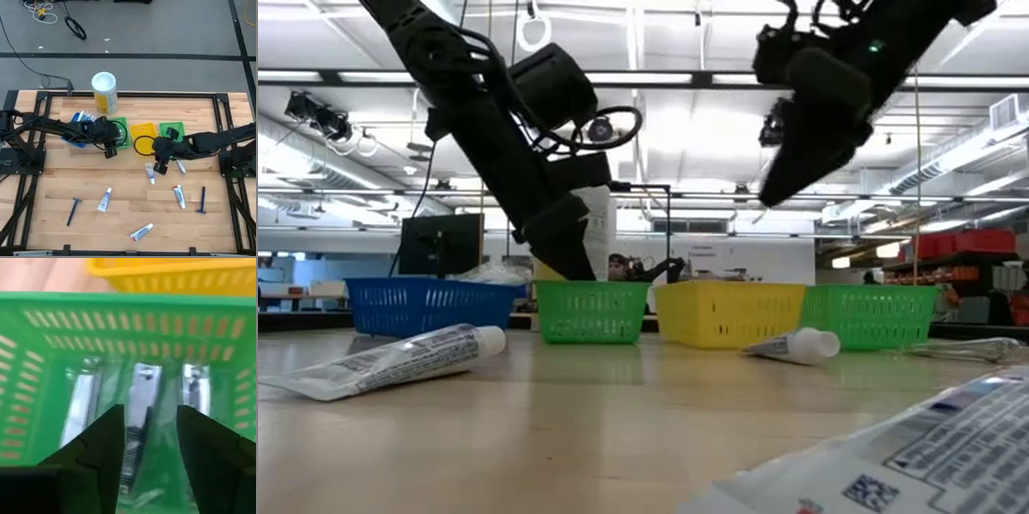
In the gripper's forward direction, the gap from the tips to the green bin at (0, 387) measures 0.034 metres.
The green bin at (0, 387) is positioned to the gripper's left.
